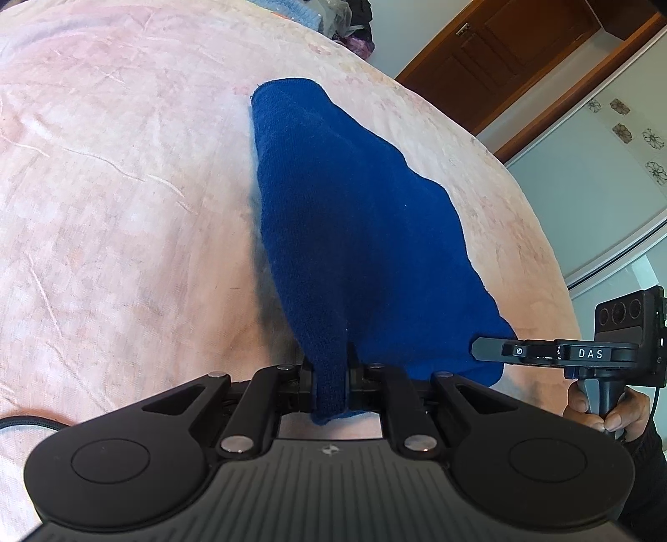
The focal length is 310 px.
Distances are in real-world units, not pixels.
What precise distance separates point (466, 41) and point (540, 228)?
1.842m

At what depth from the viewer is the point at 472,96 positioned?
199.1cm

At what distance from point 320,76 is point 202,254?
0.350 m

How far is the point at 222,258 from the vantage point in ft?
0.545

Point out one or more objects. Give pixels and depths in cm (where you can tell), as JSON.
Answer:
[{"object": "brown wooden door", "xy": [513, 54], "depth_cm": 162.7}, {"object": "pink bedspread", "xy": [125, 209], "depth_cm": 14.3}, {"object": "blue garment", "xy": [354, 234]}]

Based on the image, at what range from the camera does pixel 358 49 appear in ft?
5.157

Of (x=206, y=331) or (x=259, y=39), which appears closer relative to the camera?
(x=206, y=331)

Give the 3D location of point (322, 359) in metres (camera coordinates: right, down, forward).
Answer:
(-0.003, 0.033, 0.122)

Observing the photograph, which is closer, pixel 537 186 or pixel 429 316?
pixel 429 316

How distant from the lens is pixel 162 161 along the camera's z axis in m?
0.171

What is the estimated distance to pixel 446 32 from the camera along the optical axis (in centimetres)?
160.0

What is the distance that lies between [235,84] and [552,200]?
1386mm

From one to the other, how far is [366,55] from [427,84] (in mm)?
599

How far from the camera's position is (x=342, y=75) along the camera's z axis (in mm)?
428

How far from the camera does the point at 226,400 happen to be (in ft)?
0.282

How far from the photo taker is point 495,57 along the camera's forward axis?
1680 millimetres

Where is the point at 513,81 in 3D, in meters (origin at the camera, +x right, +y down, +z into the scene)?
(1.480, -1.564, 1.821)

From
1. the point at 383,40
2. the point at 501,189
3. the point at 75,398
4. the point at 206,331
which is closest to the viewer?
the point at 75,398
